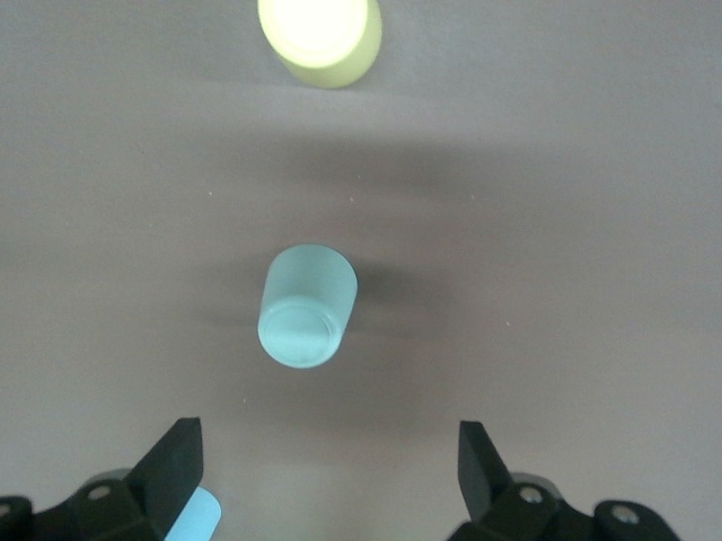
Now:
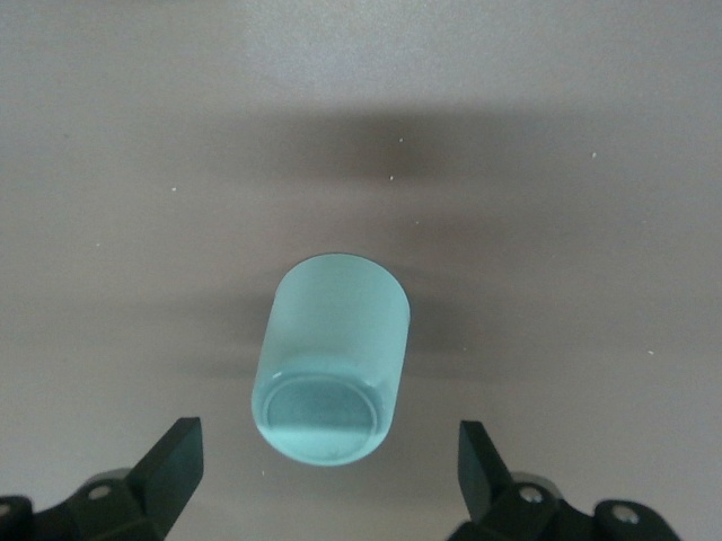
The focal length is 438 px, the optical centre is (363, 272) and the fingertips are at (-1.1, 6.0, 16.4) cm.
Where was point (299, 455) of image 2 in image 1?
[282, 359]
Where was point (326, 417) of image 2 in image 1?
[302, 333]
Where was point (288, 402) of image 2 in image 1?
[280, 323]
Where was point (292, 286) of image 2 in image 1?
[284, 261]
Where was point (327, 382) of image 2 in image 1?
[305, 313]
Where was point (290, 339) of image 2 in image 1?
[283, 289]
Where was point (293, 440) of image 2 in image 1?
[280, 346]
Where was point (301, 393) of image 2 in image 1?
[289, 319]
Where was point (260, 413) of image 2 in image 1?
[260, 330]
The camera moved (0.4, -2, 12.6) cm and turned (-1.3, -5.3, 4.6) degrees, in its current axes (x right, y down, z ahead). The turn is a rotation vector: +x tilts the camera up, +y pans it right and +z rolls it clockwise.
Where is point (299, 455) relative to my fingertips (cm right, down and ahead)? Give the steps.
Same point in image 1: (282, 359)
Lens distortion: small
With the camera's turn undone = (282, 359) rotated by (1.3, 5.3, -4.6) degrees = (330, 352)
Disparity in y = 352 − 455 = -103 px
Pixels from centre = 352 − 272 = 80 px
Depth = (focal length × move down − pixels from centre × move ahead) / disparity = (438 × (-2) − 80 × 12.6) / (-103) = (-876 − 1008) / (-103) = -1884 / (-103) = 18.3 cm
Right of the camera = (x − centre x) × depth / focal length = (299 − 363) × 18.3 / 438 = -2.7 cm
Down from the camera = (y − centre y) × depth / focal length = (455 − 272) × 18.3 / 438 = 7.6 cm
From the fingertips = (right, down, depth) − fingertips = (-2.7, 7.6, 18.3) − (-1.1, 6.0, 16.4) = (-1.6, 1.6, 1.9) cm
Would closing now pinch that exact spot? no
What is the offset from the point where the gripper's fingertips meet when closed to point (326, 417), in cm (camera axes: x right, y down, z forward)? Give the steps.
Same point in image 1: (302, 333)
Lens distortion: small
With the camera's turn undone = (302, 333) rotated by (1.3, 5.3, -4.6) degrees = (348, 325)
Disparity in y = 325 − 417 = -92 px
Pixels from centre = 325 − 272 = 53 px
Depth = (focal length × move down − pixels from centre × move ahead) / disparity = (438 × (-2) − 53 × 12.6) / (-92) = (-876 − 667.8) / (-92) = -1543.8 / (-92) = 16.8 cm
Right of the camera = (x − centre x) × depth / focal length = (326 − 363) × 16.8 / 438 = -1.4 cm
Down from the camera = (y − centre y) × depth / focal length = (417 − 272) × 16.8 / 438 = 5.6 cm
From the fingertips = (right, down, depth) − fingertips = (-1.4, 5.6, 16.8) − (-1.1, 6.0, 16.4) = (-0.3, -0.4, 0.4) cm
Would closing now pinch that exact spot? yes
